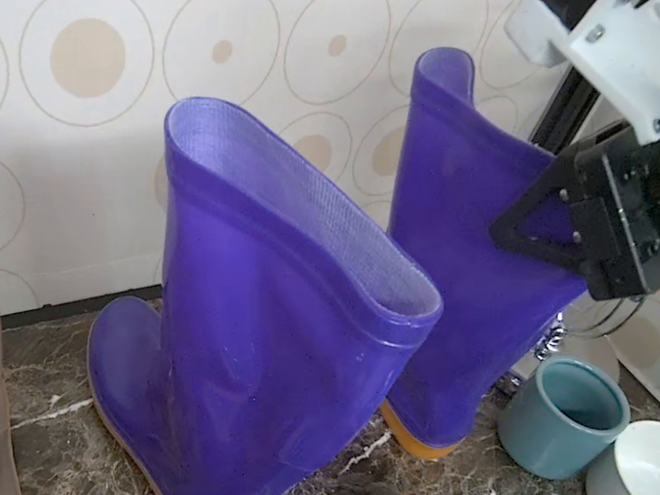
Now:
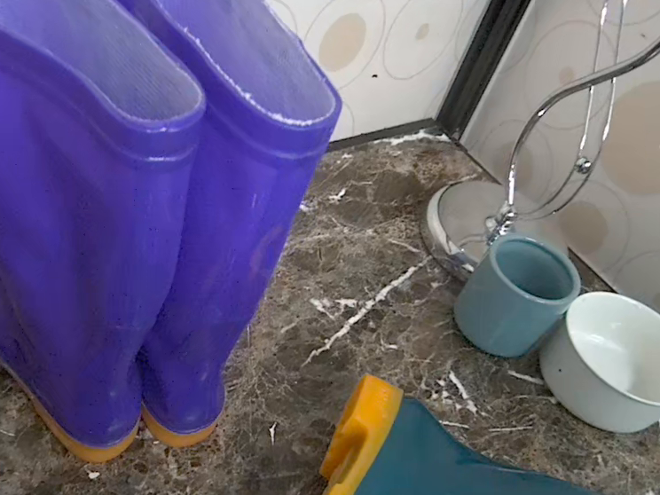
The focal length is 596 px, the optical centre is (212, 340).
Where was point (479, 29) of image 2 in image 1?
[533, 139]
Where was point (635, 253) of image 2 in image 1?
out of view
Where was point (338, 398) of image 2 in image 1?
out of view
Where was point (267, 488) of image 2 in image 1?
out of view
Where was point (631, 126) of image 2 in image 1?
out of view
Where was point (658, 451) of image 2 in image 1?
out of view
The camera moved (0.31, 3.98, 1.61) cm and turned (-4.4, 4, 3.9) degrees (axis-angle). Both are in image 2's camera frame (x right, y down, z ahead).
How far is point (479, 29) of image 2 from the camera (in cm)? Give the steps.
Same point in image 1: (533, 139)
Lens distortion: small, but non-square pixels can throw off triangulation
Depth ≈ 70.6 cm
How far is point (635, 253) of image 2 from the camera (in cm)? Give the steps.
Same point in image 1: out of view, so can't triangulate
Depth ≈ 64.9 cm
